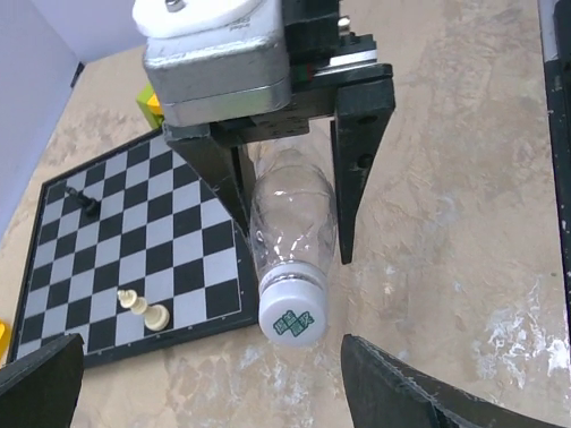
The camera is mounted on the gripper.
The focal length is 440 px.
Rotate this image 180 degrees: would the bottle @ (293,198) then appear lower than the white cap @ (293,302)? Yes.
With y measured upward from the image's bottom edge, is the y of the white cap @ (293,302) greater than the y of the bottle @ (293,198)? No.
